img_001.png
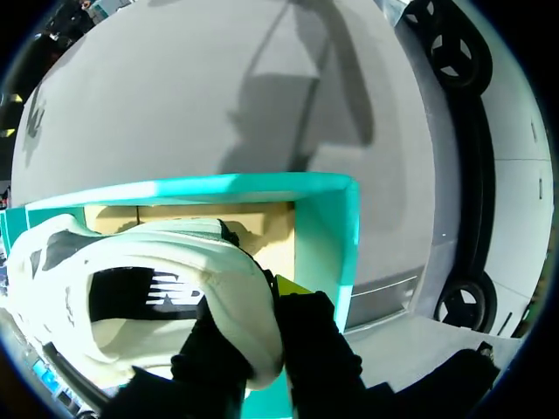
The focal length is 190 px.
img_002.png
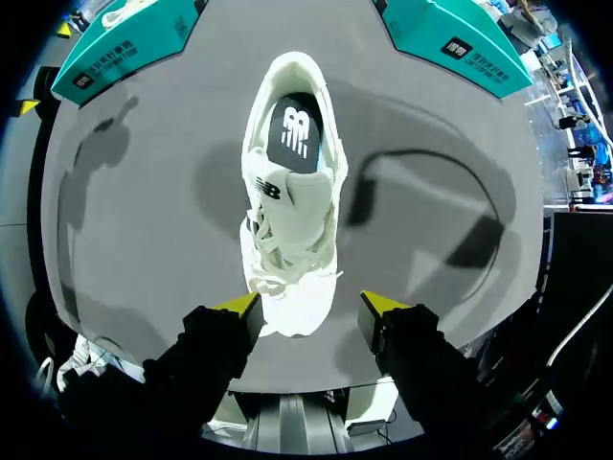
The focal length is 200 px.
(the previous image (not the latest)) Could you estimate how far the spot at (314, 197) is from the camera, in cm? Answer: About 14.1 cm.
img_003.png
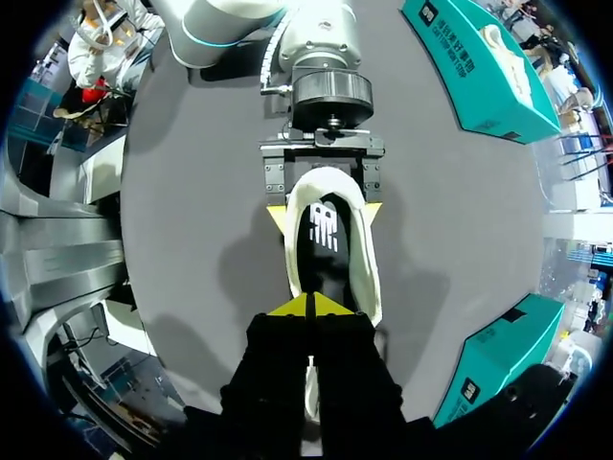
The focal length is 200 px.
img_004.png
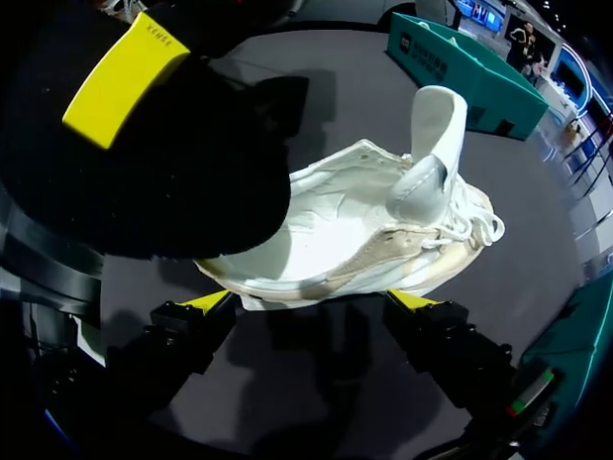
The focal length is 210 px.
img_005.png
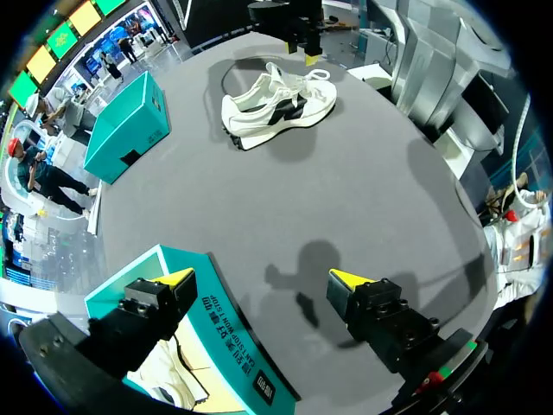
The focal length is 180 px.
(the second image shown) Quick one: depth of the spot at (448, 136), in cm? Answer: I'd say 27.0 cm.
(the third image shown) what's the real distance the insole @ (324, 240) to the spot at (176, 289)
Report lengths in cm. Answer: About 23.7 cm apart.
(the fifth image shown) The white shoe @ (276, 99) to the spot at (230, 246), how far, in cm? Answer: About 29.4 cm, straight-line.
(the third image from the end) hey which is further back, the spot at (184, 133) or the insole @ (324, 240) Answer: The farther one is the spot at (184, 133).
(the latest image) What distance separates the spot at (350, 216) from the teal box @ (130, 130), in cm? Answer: It comes to 59.3 cm.
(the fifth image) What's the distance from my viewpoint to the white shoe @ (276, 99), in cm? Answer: Close to 30.7 cm.
